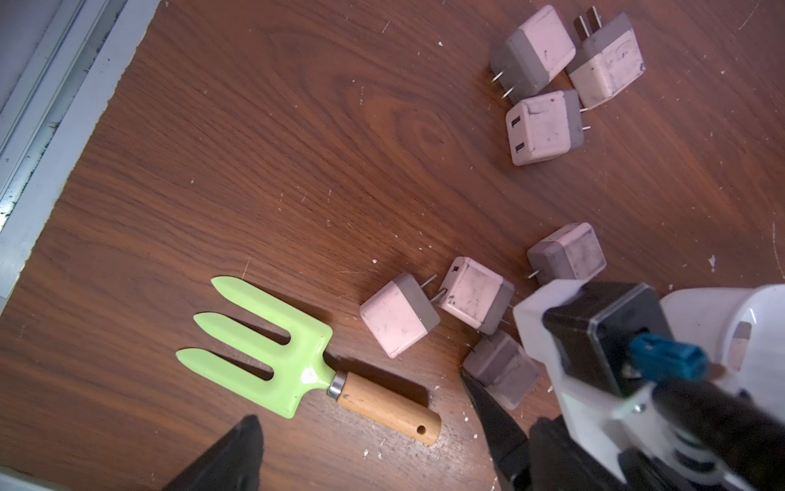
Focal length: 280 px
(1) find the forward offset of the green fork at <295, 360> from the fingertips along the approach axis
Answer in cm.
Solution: Approximately 8 cm
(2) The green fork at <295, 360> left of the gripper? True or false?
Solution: True
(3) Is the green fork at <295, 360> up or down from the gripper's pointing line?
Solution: Down
